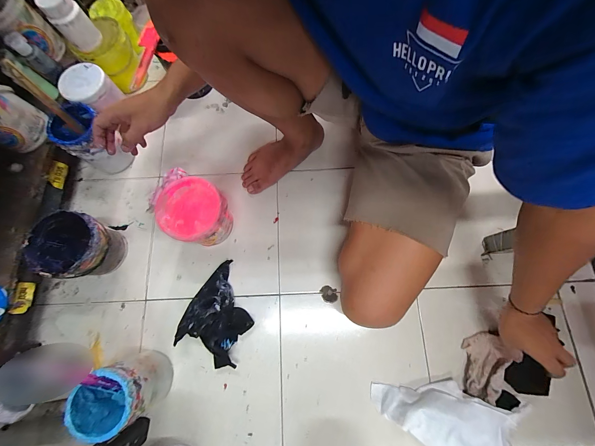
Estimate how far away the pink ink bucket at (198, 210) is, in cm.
54.7
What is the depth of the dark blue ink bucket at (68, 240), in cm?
53.3
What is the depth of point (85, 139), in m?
0.54
